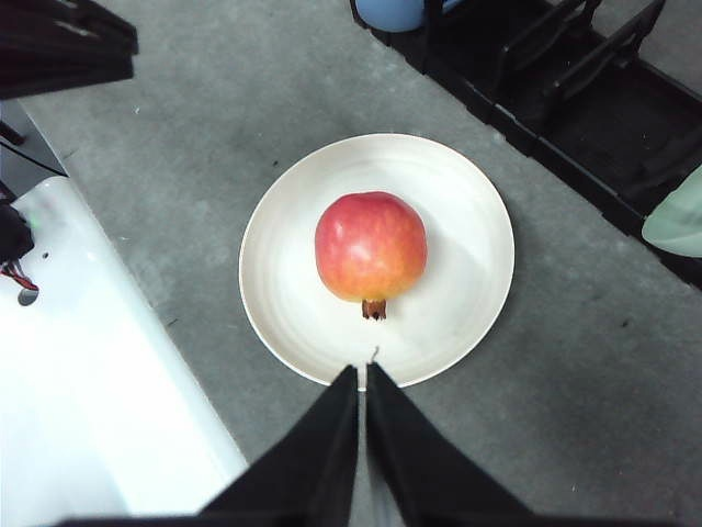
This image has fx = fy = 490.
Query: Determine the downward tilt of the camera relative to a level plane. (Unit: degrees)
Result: 65
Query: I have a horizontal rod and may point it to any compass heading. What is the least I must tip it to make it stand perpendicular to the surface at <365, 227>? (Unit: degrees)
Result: 75
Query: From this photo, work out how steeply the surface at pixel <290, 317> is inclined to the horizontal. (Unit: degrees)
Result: 18
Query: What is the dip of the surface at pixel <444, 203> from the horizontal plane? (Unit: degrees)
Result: 18
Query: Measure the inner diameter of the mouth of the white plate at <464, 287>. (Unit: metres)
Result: 0.191
